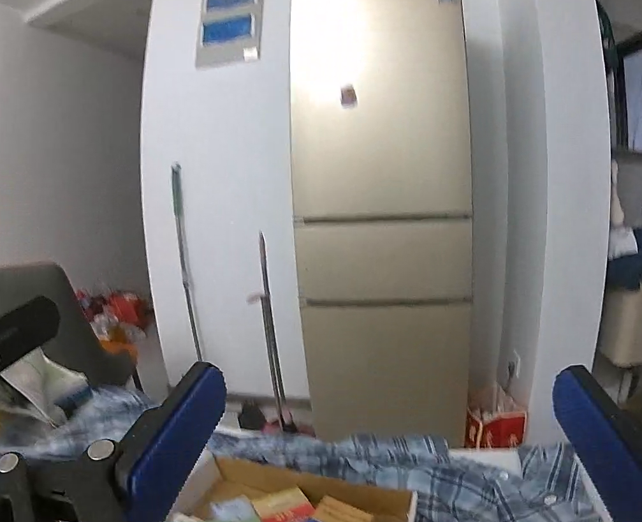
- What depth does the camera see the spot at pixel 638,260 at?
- Approximately 979 mm
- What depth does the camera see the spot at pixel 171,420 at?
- Approximately 86 mm
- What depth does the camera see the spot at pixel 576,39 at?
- Approximately 929 mm
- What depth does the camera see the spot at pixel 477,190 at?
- Approximately 1519 mm
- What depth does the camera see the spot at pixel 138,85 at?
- Approximately 3278 mm
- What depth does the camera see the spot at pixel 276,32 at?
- Approximately 1537 mm
